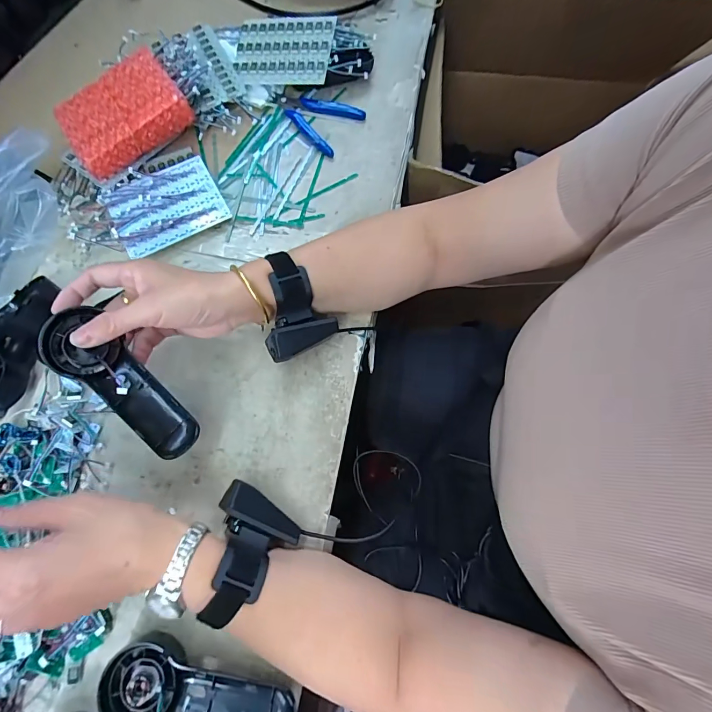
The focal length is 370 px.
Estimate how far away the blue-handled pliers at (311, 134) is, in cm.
48.5
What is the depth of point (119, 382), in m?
0.310
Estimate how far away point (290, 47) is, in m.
0.485
